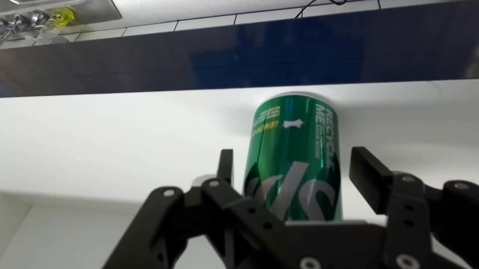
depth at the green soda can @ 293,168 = 142 mm.
